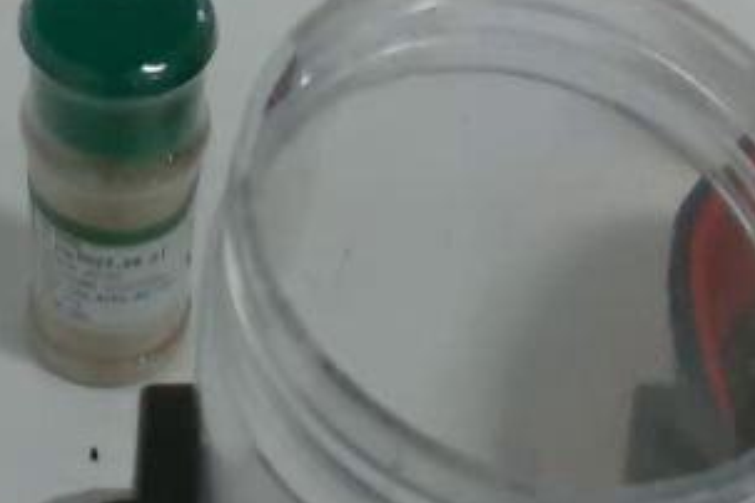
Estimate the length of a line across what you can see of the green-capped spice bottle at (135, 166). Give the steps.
Physical span ≈ 3.4 cm
Endpoints: (28, 166), (200, 166)
Span in pixels = 200 - 28 = 172 px
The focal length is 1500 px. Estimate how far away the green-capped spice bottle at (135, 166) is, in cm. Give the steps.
Distance from the camera = focal length × physical span / span in pixels = 1500 × 3.4 / 172 = 29.7 cm
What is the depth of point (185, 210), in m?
0.31
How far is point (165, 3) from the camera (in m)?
0.28
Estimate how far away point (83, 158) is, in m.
0.29
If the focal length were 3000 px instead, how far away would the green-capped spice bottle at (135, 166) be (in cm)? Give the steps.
Distance from the camera = focal length × physical span / span in pixels = 3000 × 3.4 / 172 = 59.3 cm
